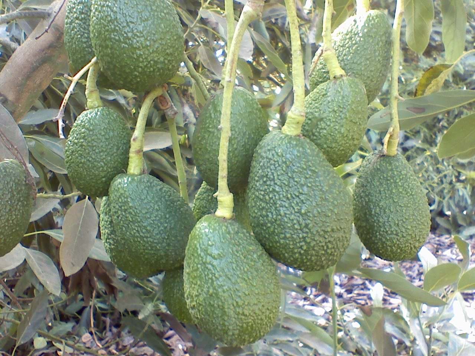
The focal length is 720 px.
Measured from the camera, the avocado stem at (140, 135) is 57 centimetres away.
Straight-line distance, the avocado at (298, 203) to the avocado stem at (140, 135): 15 centimetres.
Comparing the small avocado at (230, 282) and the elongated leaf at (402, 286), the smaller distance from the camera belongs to the small avocado.
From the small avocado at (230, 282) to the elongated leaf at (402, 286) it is 25 centimetres.
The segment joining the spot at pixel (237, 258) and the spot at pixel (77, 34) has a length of 24 centimetres.
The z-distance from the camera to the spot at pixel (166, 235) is 56 centimetres.
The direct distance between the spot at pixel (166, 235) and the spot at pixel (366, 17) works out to 24 centimetres.
